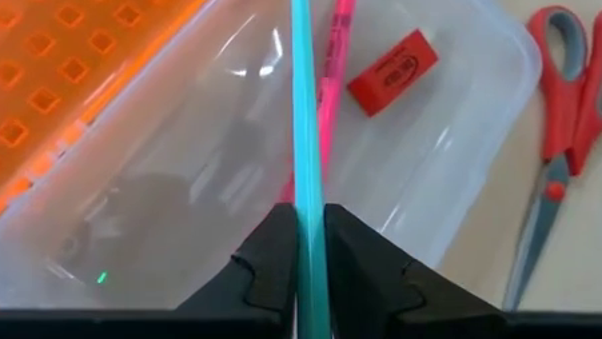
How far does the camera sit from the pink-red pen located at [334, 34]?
20.7cm.
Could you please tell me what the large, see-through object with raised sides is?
A clear plastic tray
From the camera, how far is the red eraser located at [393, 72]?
21.4cm.
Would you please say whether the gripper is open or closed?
The gripper is closed around a thin turquoise stick-like object.
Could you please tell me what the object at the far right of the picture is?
A pair of scissors
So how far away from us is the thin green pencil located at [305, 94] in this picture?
11.8cm.
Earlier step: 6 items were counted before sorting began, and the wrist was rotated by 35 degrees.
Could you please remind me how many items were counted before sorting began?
6 items
